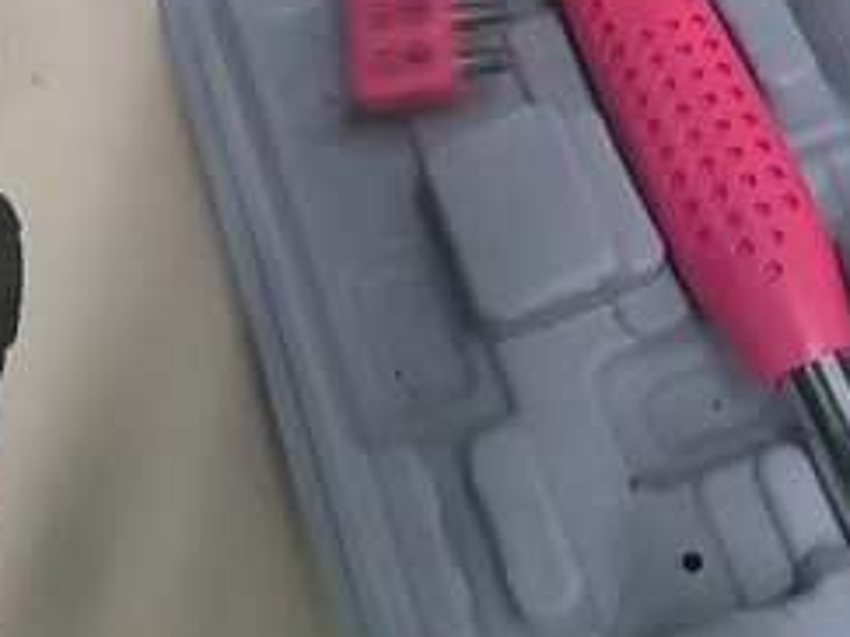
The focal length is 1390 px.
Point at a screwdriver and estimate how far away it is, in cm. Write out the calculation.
Pixel: (711, 155)
Edges: (704, 312), (834, 250)
Apparent size = sqrt((834 - 704)^2 + (312 - 250)^2) = 144 px
True size: about 2.0 cm
Depth = focal length * true size / apparent size = 1390 * 2.0 / 144 = 19.3 cm
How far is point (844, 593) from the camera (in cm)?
17.4
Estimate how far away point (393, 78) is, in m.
0.21
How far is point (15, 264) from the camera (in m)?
0.10
